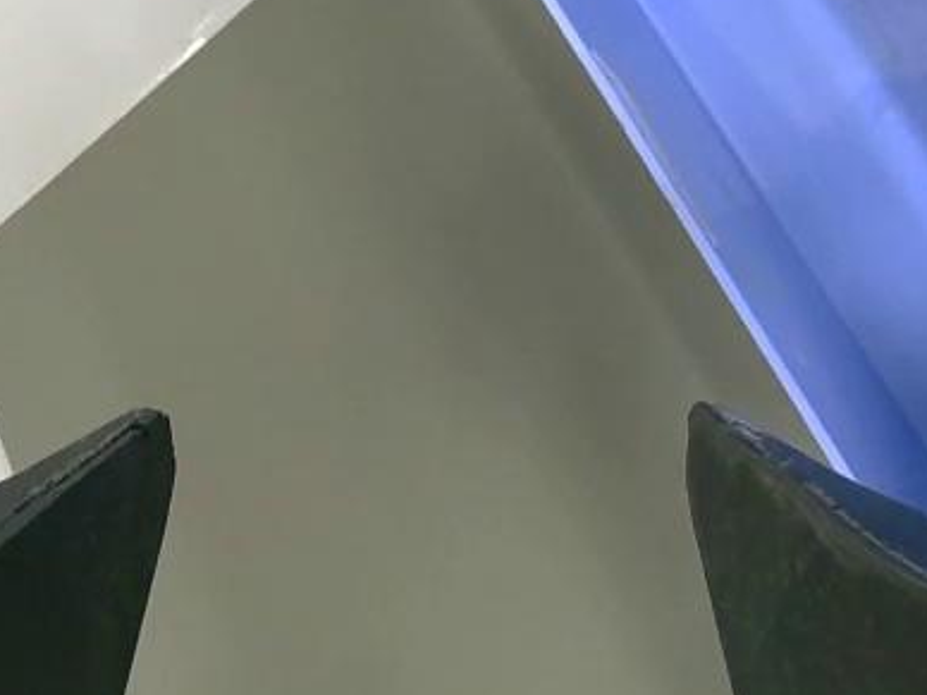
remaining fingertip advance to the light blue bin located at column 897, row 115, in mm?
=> About 98 mm.
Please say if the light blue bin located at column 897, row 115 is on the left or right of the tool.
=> Right.
